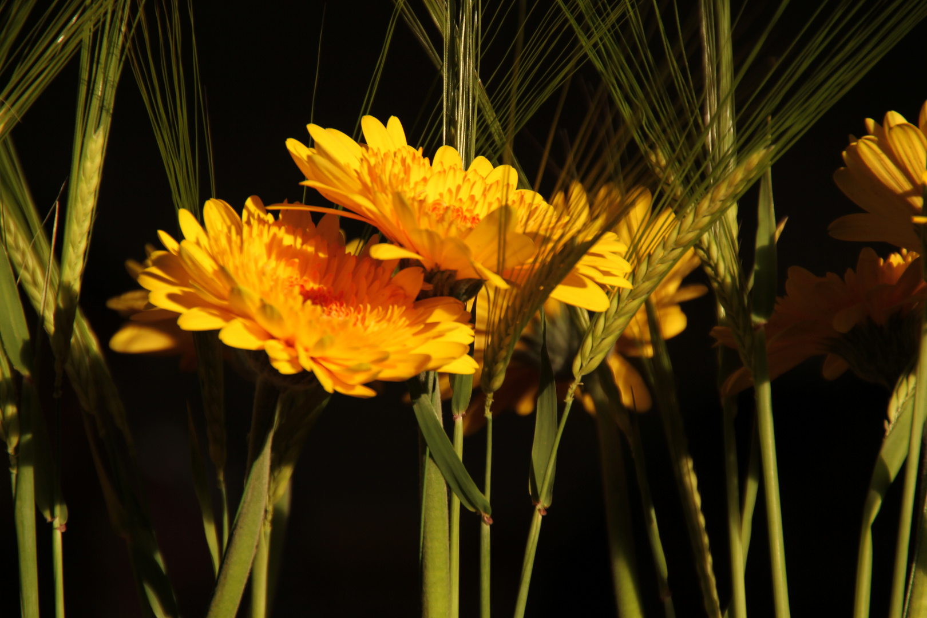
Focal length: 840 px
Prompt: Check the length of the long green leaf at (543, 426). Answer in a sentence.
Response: I'd say 55 millimetres.

